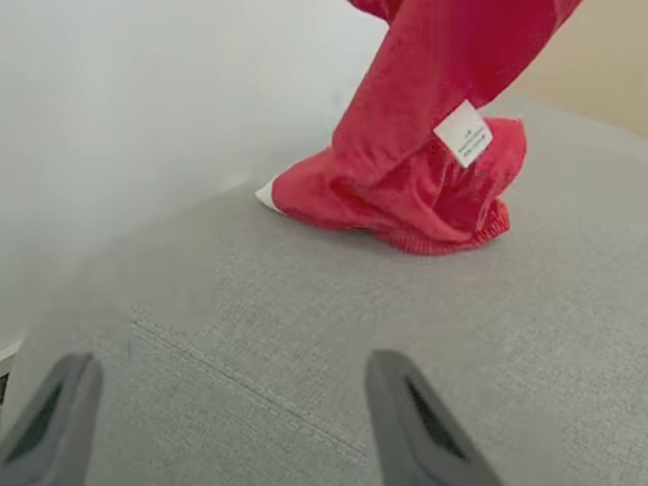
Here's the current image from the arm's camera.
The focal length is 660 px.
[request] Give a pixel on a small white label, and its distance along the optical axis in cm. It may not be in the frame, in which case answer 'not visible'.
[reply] [463, 133], 43.8 centimeters
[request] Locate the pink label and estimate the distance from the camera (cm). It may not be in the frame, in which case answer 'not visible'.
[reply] not visible
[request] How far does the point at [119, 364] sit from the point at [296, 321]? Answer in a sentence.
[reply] Measured in 3D, the distance from the point at [296, 321] to the point at [119, 364] is 10.7 centimeters.
